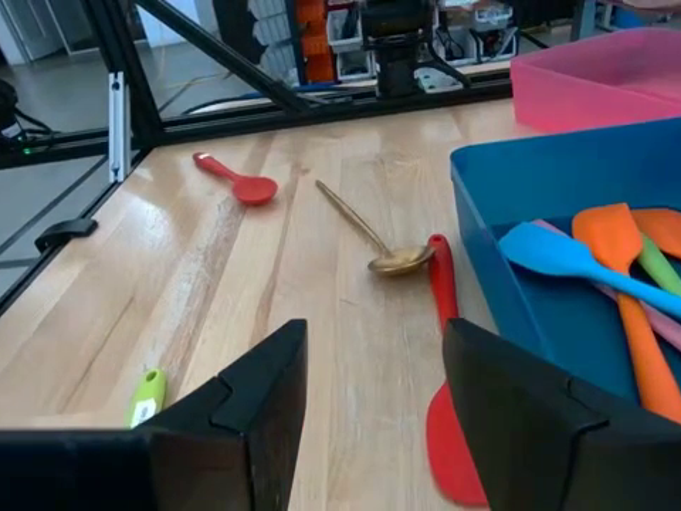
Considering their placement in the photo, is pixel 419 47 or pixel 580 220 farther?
pixel 419 47

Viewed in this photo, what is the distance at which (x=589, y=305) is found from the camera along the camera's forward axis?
284 millimetres

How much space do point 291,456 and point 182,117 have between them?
700mm

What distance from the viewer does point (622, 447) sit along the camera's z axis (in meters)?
0.051

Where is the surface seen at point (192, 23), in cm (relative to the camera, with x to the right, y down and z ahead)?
(-19.0, -29.6, 58.4)

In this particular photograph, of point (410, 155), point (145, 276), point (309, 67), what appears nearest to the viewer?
point (145, 276)

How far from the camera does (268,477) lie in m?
0.069

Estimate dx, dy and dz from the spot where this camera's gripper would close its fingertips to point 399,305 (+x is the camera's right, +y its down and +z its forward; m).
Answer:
(0.031, 0.014, 0.204)

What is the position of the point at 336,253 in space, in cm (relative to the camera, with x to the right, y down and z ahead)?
(-0.3, -0.2, 37.6)

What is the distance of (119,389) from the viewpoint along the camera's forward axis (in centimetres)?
28.4

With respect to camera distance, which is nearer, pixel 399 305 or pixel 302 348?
pixel 302 348

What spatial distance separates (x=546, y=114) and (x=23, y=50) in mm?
6346

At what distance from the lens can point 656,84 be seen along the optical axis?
1.826 ft

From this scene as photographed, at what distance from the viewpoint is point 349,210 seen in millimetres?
425

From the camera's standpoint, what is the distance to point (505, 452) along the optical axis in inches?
3.03

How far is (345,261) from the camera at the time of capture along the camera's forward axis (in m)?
0.365

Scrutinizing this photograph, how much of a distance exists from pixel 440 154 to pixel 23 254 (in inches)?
97.15

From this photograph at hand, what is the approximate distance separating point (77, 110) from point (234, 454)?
13.701 ft

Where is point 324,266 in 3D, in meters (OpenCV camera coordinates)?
(-0.013, 0.008, 0.363)

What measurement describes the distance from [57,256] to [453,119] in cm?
47.1

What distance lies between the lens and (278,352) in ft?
0.277

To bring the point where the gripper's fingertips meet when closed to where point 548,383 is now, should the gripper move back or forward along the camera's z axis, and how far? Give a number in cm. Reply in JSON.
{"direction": "back", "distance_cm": 3.7}

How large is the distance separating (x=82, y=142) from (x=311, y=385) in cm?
60.5

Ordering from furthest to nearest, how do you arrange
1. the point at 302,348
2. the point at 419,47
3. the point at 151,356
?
the point at 419,47, the point at 151,356, the point at 302,348

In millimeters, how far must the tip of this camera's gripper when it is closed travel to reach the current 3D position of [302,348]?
24

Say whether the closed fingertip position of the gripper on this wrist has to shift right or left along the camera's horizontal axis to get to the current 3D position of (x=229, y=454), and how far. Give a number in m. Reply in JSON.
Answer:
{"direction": "left", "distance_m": 0.021}

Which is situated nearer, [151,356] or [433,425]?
[433,425]
